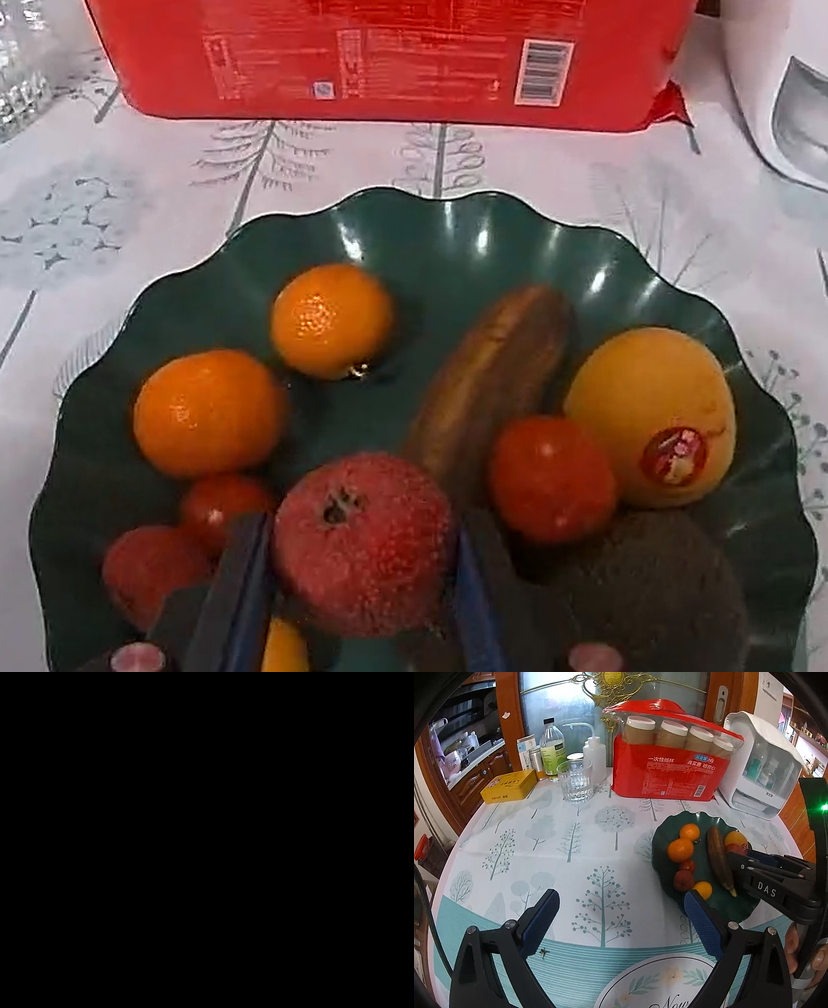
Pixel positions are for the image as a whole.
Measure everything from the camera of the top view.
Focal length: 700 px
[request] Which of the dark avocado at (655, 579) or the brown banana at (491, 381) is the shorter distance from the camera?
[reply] the dark avocado
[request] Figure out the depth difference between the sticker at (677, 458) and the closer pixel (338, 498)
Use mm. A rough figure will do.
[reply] approx. 71 mm
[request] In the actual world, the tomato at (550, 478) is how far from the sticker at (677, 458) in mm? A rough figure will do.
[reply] approx. 44 mm
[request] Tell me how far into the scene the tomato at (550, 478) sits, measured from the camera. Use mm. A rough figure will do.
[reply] approx. 164 mm
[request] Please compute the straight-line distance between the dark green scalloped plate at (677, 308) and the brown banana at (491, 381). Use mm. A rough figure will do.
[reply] approx. 85 mm
